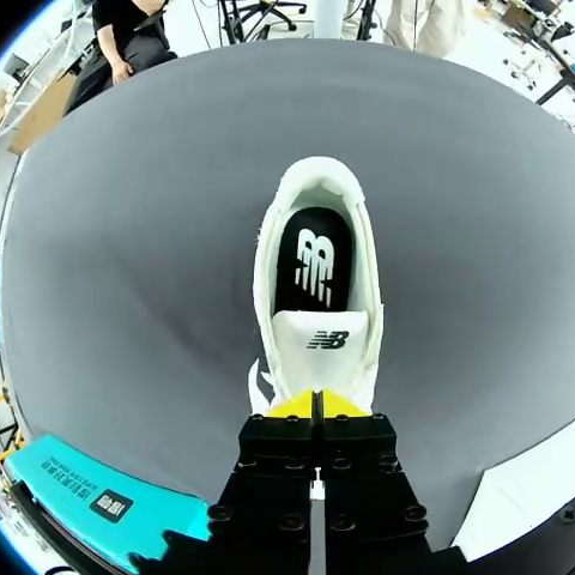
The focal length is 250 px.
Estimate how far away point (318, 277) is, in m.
0.199
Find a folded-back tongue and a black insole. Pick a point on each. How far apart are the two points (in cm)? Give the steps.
Folded-back tongue: pixel (319, 344), depth ≈ 12.7 cm
Black insole: pixel (314, 272), depth ≈ 19.9 cm
Difference across the image ≈ 4.3 cm
Depth difference = 19.9 − 12.7 = 7.2 cm
Total distance = √(difference across the image² + depth difference²) = √(4.3² + 7.2²) = 8.4 cm
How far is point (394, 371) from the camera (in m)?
0.241
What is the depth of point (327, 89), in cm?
24.4
